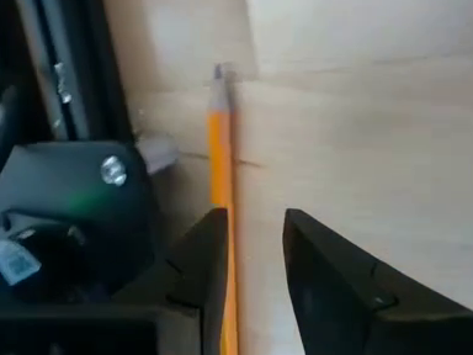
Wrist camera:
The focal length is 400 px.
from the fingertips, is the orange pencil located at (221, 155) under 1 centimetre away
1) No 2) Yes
1
